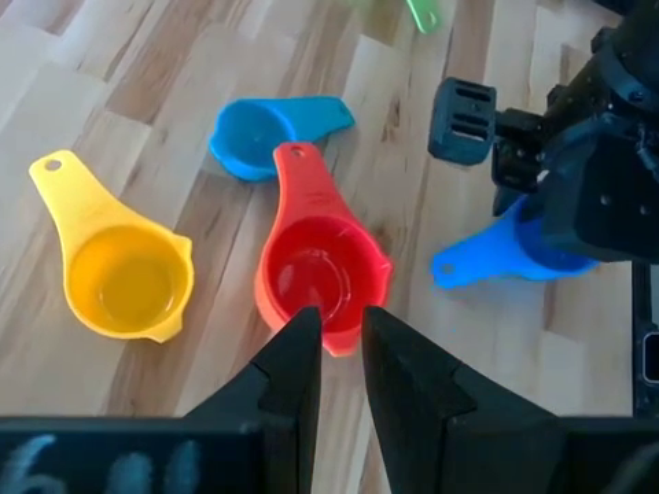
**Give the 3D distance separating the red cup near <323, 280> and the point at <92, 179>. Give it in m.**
0.165 metres

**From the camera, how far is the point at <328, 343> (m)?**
0.266 metres

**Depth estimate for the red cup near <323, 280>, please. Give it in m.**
0.314 metres

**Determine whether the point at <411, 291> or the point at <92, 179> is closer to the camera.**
The point at <92, 179>

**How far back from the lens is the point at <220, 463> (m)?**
0.035 metres

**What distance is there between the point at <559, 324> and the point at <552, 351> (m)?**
0.026 metres

